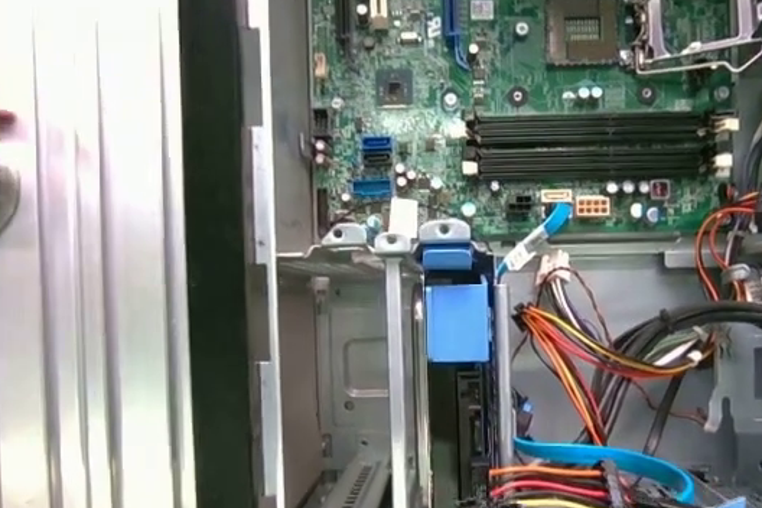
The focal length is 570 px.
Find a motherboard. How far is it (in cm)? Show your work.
Pixel: (479, 91)
Edge pixels: (313, 101), (732, 101)
Span in pixels = 732 - 313 = 419 px
Physical span ≈ 24.7 cm
Depth = focal length * physical span / span in pixels = 570 * 24.7 / 419 = 33.6 cm
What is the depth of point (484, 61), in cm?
33.6
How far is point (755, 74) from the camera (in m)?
0.338
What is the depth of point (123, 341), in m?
0.362
